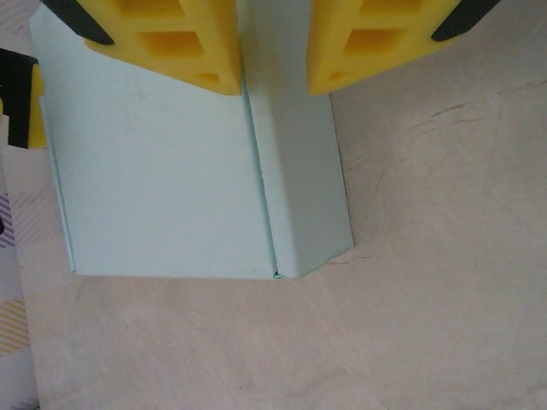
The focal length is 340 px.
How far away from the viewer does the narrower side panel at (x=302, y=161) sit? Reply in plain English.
It's 4.0 in away.
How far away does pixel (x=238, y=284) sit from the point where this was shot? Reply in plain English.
That's 6.6 in.
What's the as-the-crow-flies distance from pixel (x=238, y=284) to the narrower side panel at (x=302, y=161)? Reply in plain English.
Looks like 3.5 in.
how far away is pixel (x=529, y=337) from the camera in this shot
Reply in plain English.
The depth is 3.6 in.
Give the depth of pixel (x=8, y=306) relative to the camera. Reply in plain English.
It's 21.7 in away.
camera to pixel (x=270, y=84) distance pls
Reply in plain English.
Its depth is about 3.6 in.
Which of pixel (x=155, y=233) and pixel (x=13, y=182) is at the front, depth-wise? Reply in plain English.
Pixel (x=155, y=233) is closest.
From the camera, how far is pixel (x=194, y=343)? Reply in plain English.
It's about 8.0 in away.
